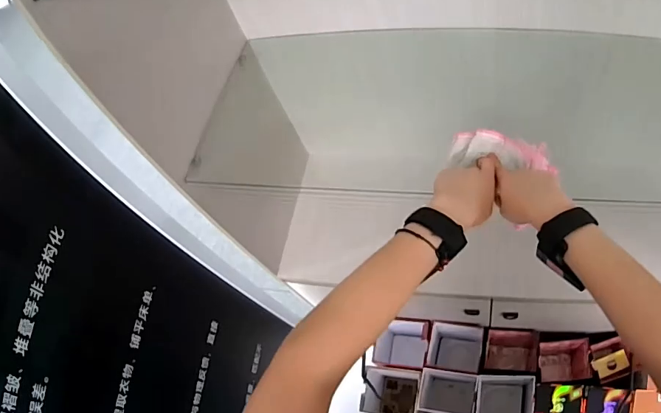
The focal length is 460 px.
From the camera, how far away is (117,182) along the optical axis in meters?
0.587

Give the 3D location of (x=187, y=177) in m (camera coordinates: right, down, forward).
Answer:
(-0.239, -0.044, 0.726)

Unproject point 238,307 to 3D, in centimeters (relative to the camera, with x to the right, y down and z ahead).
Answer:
(-20.6, 21.9, 96.8)

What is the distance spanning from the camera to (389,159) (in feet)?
3.444

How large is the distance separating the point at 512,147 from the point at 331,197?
63.2 cm

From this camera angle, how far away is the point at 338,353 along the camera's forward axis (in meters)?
0.341

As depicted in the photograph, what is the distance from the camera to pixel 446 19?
699 mm

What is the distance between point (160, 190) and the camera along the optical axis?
0.667 meters

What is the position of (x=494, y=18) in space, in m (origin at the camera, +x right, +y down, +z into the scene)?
(0.264, -0.316, 0.674)

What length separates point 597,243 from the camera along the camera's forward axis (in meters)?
0.341

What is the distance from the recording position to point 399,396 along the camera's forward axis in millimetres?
1345

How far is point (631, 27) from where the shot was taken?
1.991ft

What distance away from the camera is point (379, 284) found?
0.383 m
